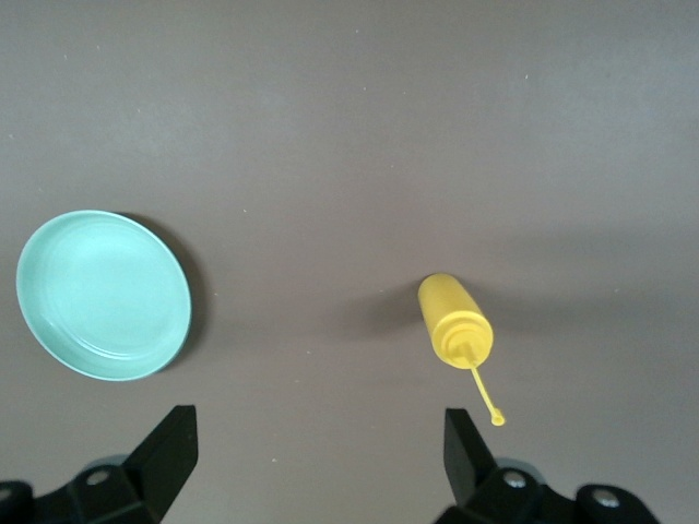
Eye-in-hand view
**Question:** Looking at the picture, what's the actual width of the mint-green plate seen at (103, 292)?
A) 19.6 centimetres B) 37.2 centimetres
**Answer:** A

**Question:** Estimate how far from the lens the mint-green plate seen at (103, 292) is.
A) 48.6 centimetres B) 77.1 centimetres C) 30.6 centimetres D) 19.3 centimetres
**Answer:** A

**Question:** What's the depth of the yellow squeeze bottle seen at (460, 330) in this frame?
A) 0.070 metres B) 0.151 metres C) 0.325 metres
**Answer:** C

